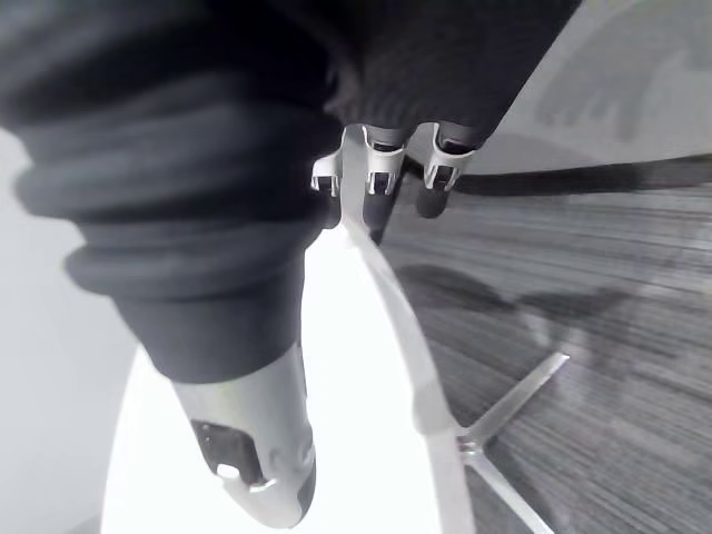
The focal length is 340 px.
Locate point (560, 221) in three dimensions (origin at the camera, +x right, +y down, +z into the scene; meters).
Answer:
(0.396, -0.105, 0.638)

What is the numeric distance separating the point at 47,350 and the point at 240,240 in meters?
0.77

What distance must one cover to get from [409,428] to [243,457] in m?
0.07

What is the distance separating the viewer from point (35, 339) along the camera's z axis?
1.911 feet

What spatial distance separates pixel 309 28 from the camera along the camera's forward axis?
50 mm

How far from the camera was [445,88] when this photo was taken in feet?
0.27

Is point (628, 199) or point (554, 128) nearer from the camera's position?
point (554, 128)

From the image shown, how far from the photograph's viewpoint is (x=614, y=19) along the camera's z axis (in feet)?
0.78

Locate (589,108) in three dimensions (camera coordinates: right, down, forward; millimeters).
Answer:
(238, -168, 336)

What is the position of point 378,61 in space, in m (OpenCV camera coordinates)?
(0.006, -0.043, 0.067)

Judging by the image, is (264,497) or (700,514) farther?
(700,514)

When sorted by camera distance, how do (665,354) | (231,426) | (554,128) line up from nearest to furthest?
(231,426) → (554,128) → (665,354)

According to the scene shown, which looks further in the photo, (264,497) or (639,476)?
(639,476)

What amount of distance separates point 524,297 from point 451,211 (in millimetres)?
286

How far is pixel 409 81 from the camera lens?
7.6 centimetres

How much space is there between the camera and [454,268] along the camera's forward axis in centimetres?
78.6

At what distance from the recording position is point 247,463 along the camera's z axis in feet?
0.23

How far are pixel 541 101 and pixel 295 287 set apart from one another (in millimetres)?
389

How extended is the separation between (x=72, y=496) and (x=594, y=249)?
109.7 cm

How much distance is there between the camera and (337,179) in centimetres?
13.5

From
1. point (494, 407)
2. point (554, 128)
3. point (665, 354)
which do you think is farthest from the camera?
point (494, 407)

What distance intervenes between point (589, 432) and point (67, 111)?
687 mm

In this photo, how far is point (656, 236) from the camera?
1.723 ft
